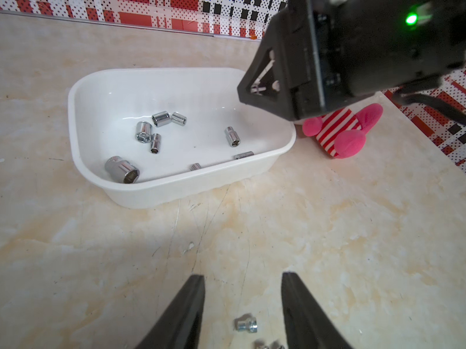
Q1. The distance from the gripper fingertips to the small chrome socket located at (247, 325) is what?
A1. 121 mm.

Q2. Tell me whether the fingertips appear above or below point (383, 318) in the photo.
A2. Above.

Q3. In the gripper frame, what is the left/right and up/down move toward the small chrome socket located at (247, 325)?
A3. 5 mm to the right; 114 mm down.

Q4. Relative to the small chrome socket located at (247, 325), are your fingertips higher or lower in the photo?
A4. Higher.

